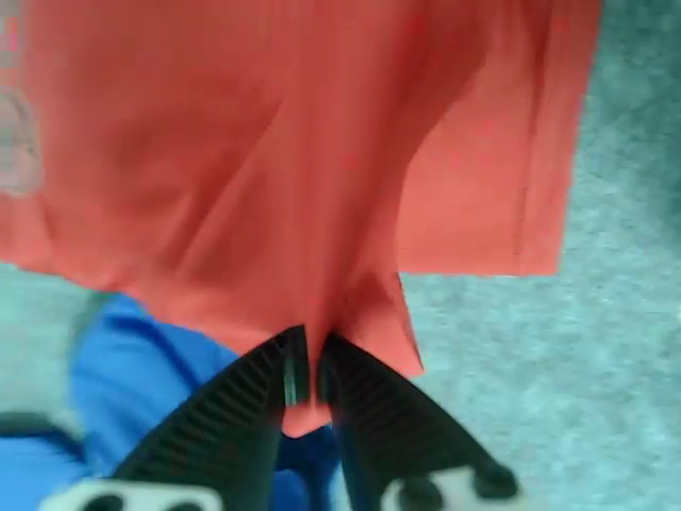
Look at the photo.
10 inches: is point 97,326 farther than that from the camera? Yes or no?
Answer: no
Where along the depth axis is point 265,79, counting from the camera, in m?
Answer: 0.169 metres
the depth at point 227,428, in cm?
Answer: 9.3 centimetres
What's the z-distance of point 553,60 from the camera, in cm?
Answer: 16.0 centimetres
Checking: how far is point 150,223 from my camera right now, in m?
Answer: 0.183 metres
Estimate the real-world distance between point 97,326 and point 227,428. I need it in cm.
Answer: 13.7 centimetres
